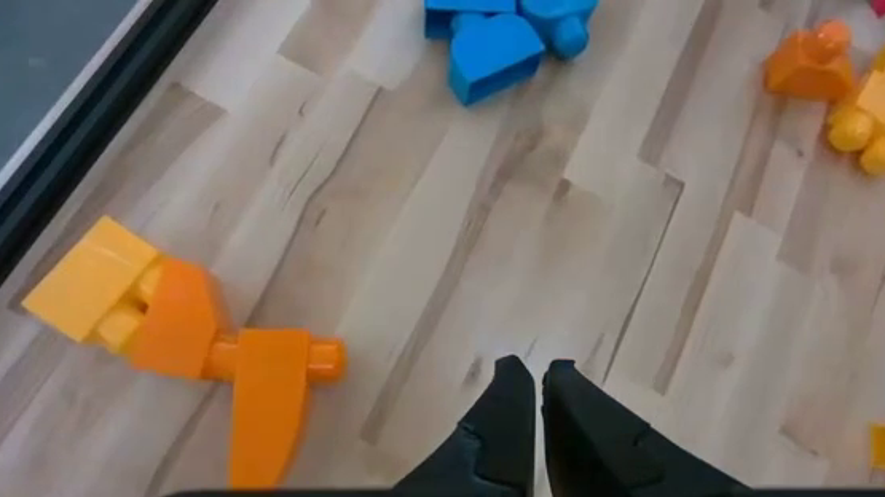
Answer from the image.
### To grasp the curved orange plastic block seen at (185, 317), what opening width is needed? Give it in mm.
It's about 41 millimetres across.

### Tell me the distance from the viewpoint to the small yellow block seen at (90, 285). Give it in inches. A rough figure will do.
The small yellow block seen at (90, 285) sits about 11 inches away.

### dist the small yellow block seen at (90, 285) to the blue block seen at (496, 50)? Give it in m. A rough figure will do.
My estimate is 0.29 metres.

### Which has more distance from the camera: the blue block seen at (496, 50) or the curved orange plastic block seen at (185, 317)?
Probably the blue block.

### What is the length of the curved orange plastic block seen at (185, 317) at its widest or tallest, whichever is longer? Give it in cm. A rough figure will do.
Around 6 centimetres long.

